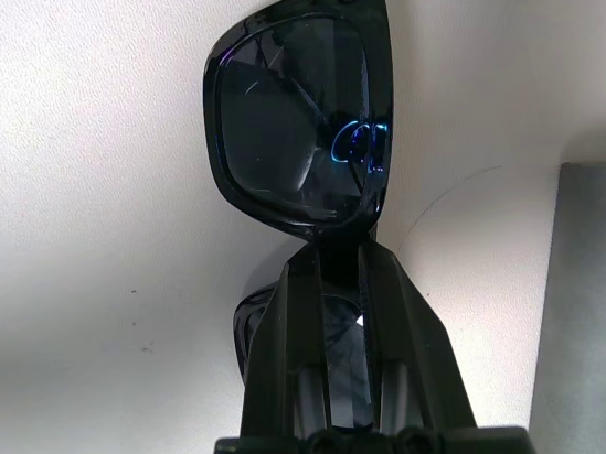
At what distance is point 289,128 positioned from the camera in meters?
0.11

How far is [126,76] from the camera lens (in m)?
0.13

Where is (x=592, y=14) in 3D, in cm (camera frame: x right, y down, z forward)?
(8.8, -6.5, 13.1)

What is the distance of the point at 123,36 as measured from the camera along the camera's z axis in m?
0.12

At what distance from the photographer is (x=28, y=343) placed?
0.14 metres

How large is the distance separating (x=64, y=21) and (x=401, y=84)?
0.322 ft

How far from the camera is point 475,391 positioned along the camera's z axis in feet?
0.53

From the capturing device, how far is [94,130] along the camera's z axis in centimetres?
12.9

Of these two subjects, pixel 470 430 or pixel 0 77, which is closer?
pixel 470 430

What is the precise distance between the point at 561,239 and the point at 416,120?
0.07 meters

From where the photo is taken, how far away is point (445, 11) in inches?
5.03

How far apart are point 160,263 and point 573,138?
141 millimetres

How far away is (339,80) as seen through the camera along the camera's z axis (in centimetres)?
11.1

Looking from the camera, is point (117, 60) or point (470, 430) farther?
point (117, 60)

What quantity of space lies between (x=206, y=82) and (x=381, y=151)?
51 mm

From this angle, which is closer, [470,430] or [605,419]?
[470,430]

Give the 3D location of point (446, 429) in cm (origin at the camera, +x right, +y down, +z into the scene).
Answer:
(2.3, 3.3, 6.9)

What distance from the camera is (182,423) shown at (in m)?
0.16

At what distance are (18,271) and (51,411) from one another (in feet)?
0.17

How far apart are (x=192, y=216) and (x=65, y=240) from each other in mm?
41

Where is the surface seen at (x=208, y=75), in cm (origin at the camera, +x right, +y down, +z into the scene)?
(-2.6, -4.1, 11.8)
